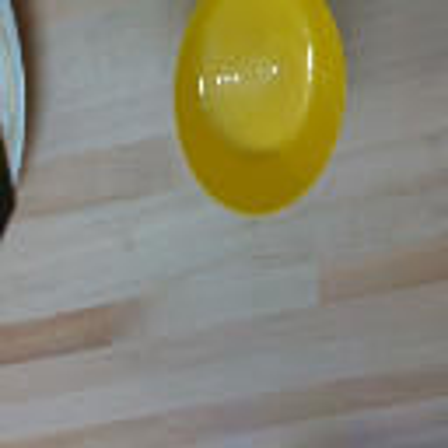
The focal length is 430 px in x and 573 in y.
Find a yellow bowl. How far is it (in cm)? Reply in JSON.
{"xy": [260, 85], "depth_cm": 32.6}
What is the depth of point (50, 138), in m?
0.34
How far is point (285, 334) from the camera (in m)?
0.41
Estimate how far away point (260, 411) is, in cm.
44.9
